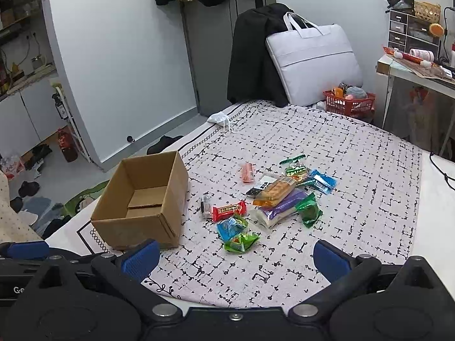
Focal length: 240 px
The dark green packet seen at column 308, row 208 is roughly 3.6 cm across.
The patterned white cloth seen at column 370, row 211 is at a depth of 43.7 cm.
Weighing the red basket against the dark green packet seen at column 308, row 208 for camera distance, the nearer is the dark green packet.
